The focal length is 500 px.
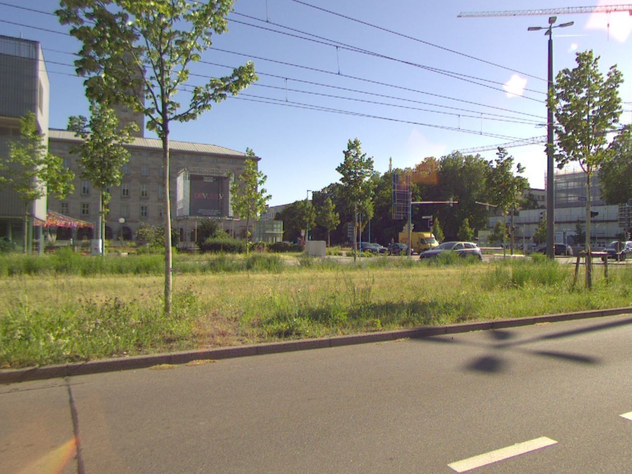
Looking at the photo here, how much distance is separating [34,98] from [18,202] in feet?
21.1

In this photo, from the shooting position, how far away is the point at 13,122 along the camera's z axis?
115 feet

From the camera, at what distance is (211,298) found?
865 cm

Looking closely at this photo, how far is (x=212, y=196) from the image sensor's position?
53.8m

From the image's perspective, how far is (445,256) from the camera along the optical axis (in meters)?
22.2

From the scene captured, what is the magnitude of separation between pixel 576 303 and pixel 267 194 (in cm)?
2682

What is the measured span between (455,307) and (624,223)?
274ft

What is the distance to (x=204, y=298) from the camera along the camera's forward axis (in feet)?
31.1

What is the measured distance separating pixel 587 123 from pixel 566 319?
6449 millimetres

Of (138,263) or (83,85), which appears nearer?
(83,85)

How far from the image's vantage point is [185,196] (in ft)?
189

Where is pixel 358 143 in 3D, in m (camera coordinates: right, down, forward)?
(1.95, -4.02, 22.09)

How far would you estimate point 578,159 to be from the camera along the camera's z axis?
12.2 m

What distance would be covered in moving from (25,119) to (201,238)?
26.5 m

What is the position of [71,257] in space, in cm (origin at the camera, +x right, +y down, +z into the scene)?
(-714, 58, 1494)

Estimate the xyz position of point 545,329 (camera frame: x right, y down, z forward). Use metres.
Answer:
(3.59, 1.39, 7.56)

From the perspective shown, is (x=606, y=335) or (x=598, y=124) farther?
(x=598, y=124)

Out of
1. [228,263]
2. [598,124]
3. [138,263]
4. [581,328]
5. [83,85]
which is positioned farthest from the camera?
[228,263]

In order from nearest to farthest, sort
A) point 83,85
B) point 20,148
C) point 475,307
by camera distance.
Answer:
point 83,85
point 475,307
point 20,148

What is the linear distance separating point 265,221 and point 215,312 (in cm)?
6007

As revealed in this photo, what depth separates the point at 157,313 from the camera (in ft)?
22.9

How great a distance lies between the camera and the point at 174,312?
7317mm
